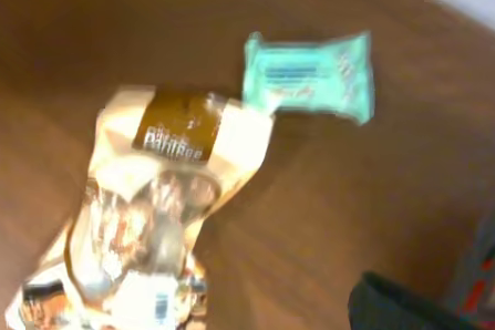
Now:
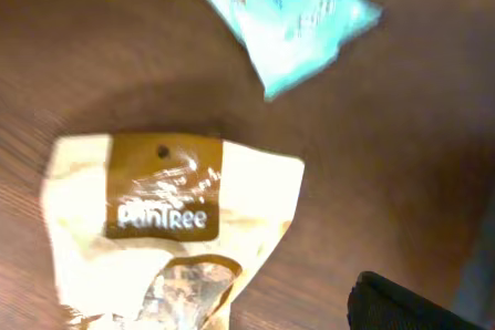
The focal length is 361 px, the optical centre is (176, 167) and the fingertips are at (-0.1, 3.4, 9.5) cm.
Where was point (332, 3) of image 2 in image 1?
[352, 68]
